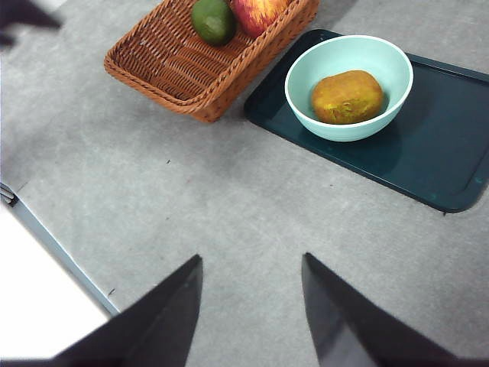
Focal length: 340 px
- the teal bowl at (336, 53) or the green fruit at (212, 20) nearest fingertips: The teal bowl.
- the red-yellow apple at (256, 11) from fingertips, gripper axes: 0.7 cm to the right, 11.3 cm up, 36.4 cm forward.
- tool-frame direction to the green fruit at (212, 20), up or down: Up.
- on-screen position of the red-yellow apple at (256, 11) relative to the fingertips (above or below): Above.
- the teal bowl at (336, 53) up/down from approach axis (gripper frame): 6.6 cm up.
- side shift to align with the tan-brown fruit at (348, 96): 9.6 cm to the right.
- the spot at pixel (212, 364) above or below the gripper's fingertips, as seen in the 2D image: Below.
